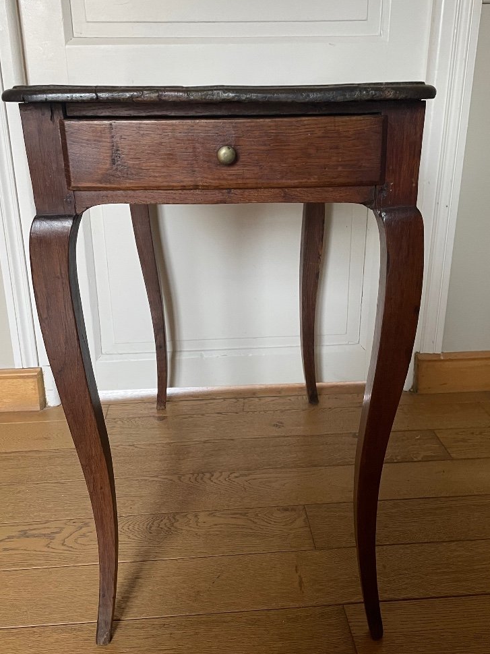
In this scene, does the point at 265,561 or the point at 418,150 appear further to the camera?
the point at 265,561

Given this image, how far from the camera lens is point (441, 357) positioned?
162 centimetres

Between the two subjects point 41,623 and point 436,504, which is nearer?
point 41,623

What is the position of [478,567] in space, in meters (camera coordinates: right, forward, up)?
(0.42, 1.02, -0.43)

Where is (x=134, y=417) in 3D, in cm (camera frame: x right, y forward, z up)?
(-30, 153, -25)

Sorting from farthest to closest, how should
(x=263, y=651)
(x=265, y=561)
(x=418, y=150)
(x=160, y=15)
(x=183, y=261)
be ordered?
1. (x=183, y=261)
2. (x=160, y=15)
3. (x=265, y=561)
4. (x=263, y=651)
5. (x=418, y=150)

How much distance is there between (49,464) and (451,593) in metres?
0.90

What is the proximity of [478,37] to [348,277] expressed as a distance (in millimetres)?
666

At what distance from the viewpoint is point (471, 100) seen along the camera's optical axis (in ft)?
4.52

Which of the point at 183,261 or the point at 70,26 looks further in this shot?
the point at 183,261

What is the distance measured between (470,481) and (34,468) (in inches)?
39.2

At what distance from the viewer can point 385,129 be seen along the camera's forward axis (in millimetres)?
708

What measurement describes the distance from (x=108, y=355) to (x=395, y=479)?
843 millimetres

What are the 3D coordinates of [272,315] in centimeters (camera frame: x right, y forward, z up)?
(8, 160, 3)

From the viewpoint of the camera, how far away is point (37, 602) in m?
0.96

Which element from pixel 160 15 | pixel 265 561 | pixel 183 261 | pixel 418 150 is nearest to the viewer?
pixel 418 150

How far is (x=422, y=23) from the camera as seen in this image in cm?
131

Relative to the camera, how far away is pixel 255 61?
131 centimetres

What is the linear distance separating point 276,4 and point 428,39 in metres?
0.38

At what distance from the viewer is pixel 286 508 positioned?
3.83 ft

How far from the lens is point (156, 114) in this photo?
696 millimetres

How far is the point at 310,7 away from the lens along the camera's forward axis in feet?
4.21

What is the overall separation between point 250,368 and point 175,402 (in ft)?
0.78
